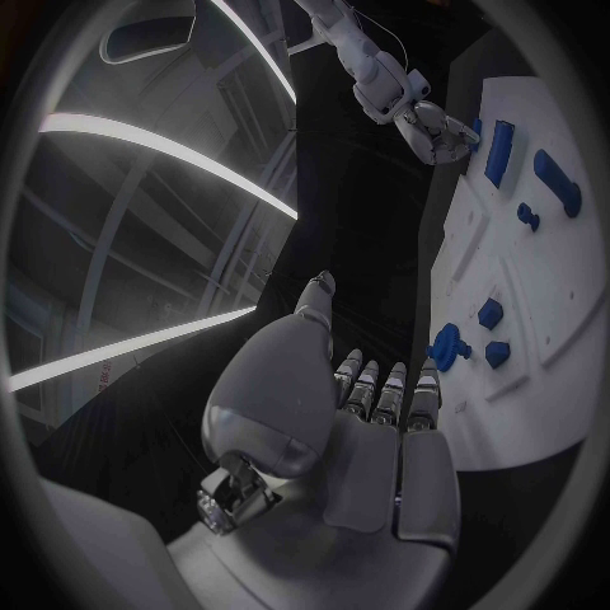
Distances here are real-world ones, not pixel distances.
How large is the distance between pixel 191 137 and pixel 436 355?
277.4cm

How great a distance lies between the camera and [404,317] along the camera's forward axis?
1.117 metres

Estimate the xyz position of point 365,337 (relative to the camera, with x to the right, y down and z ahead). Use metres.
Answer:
(0.391, 0.173, 1.142)

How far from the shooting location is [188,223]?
73.15 inches

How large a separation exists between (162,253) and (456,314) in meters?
2.552

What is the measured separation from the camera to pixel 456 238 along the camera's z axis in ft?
0.548

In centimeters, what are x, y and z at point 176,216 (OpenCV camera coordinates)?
(-164.6, -89.1, 170.3)

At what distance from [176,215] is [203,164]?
2.946ft

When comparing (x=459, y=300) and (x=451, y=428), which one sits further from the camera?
(x=459, y=300)

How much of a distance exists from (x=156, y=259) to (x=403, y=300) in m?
2.647

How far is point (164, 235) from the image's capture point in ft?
5.276

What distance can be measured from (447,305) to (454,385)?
0.094 m

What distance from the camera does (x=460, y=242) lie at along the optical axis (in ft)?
0.509

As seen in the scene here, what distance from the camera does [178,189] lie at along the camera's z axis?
1.638 metres

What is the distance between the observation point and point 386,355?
1.042m

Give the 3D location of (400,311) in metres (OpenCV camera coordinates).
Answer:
(0.664, 0.036, 1.142)

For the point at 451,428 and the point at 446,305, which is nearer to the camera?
the point at 451,428

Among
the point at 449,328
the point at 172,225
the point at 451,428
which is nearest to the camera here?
the point at 451,428

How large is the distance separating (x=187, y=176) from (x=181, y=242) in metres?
0.696

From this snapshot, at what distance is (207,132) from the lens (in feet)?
5.515

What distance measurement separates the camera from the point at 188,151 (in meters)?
1.015

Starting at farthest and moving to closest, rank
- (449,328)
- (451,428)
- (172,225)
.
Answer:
(172,225) → (449,328) → (451,428)
